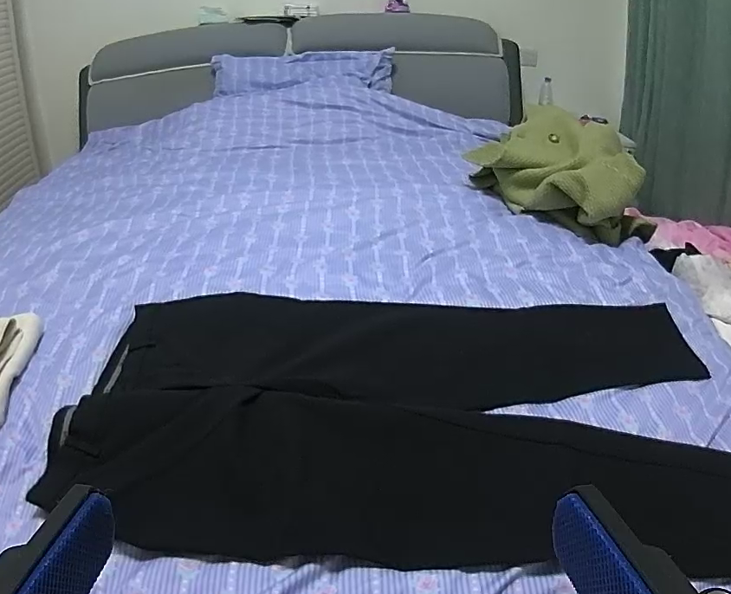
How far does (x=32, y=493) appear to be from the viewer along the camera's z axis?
485 millimetres

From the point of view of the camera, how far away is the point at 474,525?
509mm

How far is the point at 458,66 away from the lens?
197.5 cm

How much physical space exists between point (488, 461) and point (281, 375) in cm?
28.2

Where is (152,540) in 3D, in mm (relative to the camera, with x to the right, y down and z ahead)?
(-218, 249, 474)

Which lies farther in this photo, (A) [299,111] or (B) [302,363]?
(A) [299,111]

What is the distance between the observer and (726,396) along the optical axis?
2.213 ft

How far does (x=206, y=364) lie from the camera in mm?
694

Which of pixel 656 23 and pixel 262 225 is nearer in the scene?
pixel 262 225

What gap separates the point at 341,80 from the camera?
183.9 cm

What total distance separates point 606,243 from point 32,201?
4.987 feet

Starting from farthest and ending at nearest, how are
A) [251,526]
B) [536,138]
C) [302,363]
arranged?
[536,138] → [302,363] → [251,526]

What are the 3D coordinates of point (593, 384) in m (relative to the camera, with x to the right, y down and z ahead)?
(0.324, 0.119, 0.698)

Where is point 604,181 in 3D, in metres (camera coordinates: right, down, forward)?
(0.510, -0.250, 1.035)

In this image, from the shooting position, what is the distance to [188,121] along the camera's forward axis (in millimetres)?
1677

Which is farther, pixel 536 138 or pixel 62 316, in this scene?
pixel 536 138

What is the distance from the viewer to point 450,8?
2105 mm

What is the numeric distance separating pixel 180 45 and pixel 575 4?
5.786ft

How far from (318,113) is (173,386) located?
1.267 metres

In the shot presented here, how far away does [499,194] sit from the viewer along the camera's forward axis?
1281 mm

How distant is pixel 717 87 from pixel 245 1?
1932 mm

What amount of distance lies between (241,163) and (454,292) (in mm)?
852

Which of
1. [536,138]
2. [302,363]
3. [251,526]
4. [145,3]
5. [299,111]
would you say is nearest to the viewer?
[251,526]
